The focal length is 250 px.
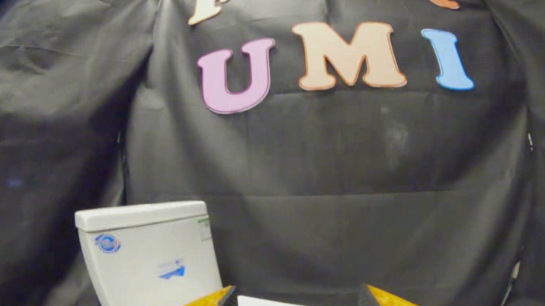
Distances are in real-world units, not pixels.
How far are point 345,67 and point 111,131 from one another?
2.987 ft

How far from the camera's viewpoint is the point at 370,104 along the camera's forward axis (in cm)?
76.0

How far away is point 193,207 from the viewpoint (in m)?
0.616

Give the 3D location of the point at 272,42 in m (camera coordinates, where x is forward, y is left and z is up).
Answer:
(0.856, 0.014, 0.482)

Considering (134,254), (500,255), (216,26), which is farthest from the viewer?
(216,26)

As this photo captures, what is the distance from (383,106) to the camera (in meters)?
0.750

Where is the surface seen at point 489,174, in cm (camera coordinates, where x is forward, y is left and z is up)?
(65.2, -77.8, -4.8)

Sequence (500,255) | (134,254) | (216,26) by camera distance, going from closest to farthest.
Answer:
(134,254)
(500,255)
(216,26)

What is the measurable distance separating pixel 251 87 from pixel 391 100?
0.477 meters

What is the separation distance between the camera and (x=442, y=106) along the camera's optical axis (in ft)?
2.318

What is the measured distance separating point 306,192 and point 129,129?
0.787m

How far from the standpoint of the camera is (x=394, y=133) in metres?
0.735

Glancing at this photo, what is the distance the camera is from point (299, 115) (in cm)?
81.2

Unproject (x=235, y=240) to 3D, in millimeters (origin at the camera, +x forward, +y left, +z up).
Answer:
(788, 130, -334)

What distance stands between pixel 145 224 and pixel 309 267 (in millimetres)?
530

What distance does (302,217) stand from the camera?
29.88 inches

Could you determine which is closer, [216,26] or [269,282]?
[269,282]

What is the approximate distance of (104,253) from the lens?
374 mm

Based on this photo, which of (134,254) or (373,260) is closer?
(134,254)

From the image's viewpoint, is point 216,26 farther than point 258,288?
Yes

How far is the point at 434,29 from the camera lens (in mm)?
726

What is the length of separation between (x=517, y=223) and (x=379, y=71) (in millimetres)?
855

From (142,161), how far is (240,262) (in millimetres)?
589
